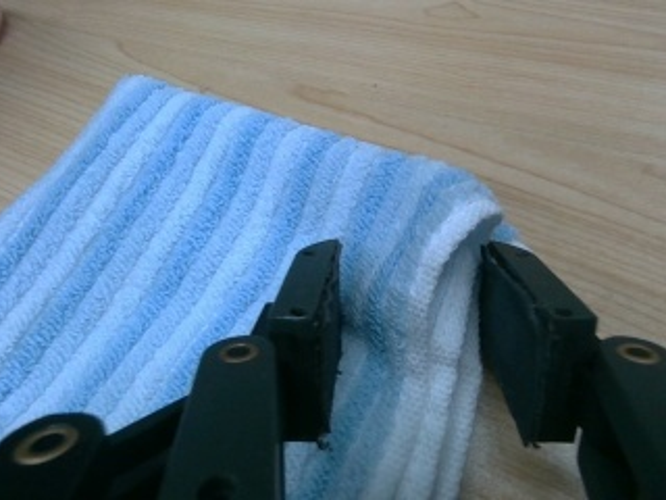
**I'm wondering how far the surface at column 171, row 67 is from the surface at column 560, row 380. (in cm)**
17.9

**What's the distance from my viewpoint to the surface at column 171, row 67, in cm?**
18.4

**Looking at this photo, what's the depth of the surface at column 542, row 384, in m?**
0.067

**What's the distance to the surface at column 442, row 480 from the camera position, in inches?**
3.0

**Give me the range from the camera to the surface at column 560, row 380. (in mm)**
66

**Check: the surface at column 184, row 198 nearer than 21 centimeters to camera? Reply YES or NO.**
YES

